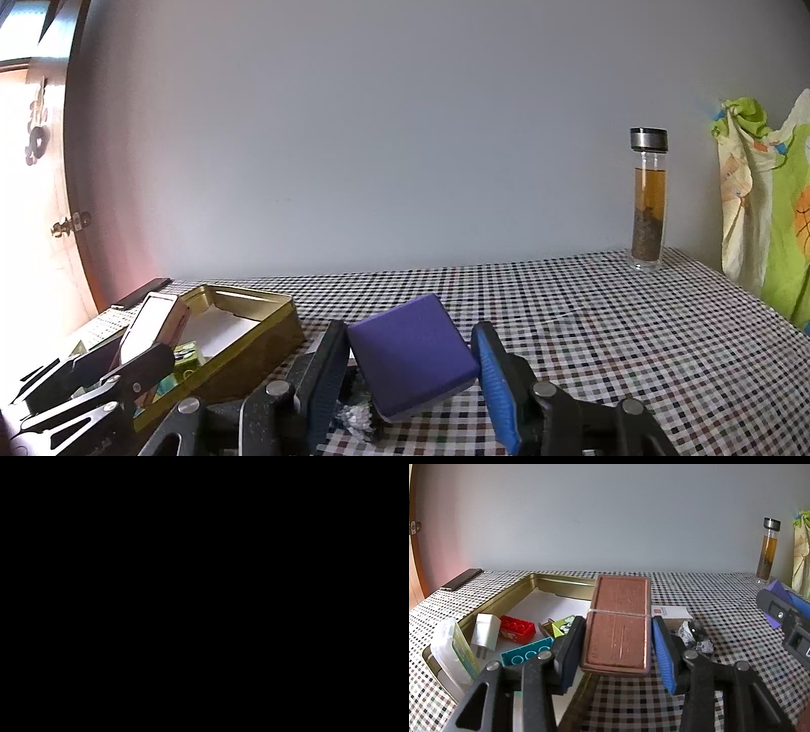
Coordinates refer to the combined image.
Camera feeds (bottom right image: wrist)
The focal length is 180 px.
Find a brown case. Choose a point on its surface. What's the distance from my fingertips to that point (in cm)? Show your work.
Where the fingertips would meet: at (617, 621), depth ~ 13.1 cm
Brown case: at (619, 624), depth ~ 11.0 cm
Forward = object depth - fingertip depth = 11.0 - 13.1 = -2.1 cm
Right of the fingertips ~ 0.1 cm
Down from the fingertips ~ -0.4 cm
Straight-line distance = sqrt(forward**2 + right**2 + down**2) = sqrt((-2.1)**2 + 0.1**2 + (-0.4)**2) = 2.1 cm
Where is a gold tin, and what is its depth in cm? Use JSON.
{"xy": [517, 593], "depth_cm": 29.9}
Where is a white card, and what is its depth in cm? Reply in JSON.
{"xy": [672, 612], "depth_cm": 26.9}
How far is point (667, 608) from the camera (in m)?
0.283
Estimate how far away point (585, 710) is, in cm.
13.2
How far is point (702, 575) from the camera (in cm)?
50.4
